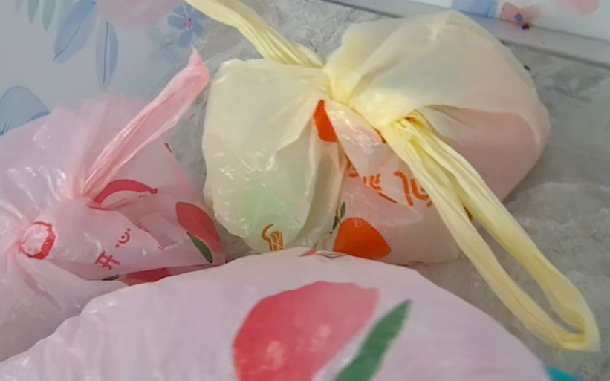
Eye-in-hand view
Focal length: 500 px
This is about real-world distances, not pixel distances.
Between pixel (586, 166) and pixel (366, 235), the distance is 177 mm.
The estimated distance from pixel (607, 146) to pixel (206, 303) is 338 mm.
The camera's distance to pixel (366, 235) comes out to 358 mm.
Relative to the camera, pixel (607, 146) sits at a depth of 378 mm.
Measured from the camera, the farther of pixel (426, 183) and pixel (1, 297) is pixel (1, 297).
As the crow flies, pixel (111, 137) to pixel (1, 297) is 140 mm.
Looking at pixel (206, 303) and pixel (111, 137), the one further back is pixel (111, 137).
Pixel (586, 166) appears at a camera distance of 377 mm.
